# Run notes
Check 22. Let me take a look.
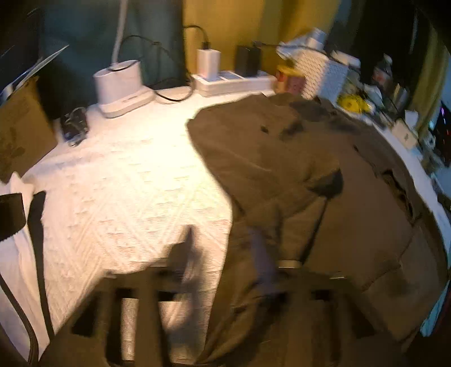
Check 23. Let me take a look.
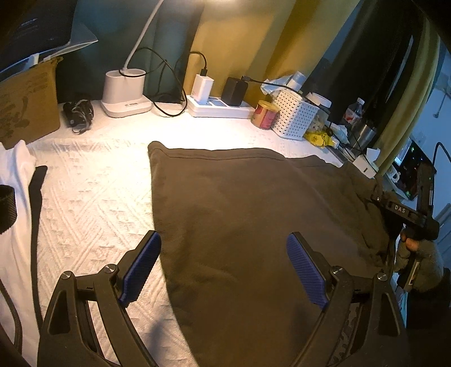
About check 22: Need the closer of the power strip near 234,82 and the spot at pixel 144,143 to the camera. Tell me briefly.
It looks like the spot at pixel 144,143 is nearer.
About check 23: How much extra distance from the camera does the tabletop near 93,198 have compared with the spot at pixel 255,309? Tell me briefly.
The tabletop near 93,198 sits 1.0 inches further back.
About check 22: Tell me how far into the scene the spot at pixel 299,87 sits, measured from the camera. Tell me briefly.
That's 11.8 inches.
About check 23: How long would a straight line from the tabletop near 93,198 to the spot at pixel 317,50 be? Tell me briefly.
21.6 inches
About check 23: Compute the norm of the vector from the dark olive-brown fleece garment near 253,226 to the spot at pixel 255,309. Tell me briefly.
About 3.6 inches, straight-line.
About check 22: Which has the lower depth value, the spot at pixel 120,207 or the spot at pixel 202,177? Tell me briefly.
The spot at pixel 120,207 is closest.
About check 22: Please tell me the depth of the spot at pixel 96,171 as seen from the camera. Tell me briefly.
I'd say 6.4 inches.
